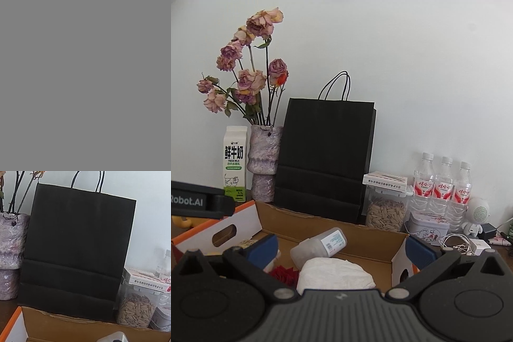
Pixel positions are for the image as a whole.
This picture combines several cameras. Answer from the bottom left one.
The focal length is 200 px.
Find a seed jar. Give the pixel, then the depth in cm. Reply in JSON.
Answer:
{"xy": [136, 311], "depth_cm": 51.6}

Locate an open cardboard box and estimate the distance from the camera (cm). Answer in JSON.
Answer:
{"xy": [17, 328], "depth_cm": 30.7}

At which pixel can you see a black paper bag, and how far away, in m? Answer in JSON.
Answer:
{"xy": [77, 257], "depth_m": 0.502}

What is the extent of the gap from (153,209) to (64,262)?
328mm

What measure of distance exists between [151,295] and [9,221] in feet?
1.325

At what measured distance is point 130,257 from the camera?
618mm

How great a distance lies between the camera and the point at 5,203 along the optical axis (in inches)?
21.83

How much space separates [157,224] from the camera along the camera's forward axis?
606 millimetres

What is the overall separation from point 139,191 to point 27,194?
334 mm

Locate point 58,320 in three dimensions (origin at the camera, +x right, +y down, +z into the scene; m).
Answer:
(-0.048, 0.117, 0.358)

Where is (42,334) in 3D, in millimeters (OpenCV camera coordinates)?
(-80, 150, 362)

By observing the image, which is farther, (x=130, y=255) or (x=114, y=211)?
(x=130, y=255)

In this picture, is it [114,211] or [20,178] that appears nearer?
[20,178]

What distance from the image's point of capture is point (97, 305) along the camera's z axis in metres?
0.515

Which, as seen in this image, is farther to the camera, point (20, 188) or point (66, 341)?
point (20, 188)

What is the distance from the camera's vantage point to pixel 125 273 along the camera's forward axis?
1.713 ft

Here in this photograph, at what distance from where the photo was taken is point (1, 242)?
0.474 m

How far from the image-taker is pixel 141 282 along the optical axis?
450 millimetres

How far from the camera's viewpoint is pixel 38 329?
0.359 m

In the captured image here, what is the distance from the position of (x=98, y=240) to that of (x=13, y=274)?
243 mm
